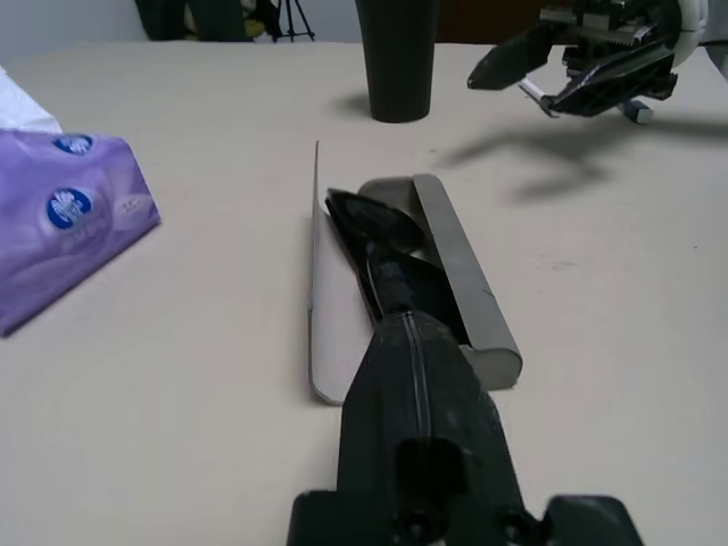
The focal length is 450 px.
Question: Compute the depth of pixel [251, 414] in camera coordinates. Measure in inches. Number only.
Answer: 7

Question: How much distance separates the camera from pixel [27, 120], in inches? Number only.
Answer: 10

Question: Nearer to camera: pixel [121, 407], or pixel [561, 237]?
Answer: pixel [121, 407]

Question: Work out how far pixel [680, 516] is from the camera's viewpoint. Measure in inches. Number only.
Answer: 5

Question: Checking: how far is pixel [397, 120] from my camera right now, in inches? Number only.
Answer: 17

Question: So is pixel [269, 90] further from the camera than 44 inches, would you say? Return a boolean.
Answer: false

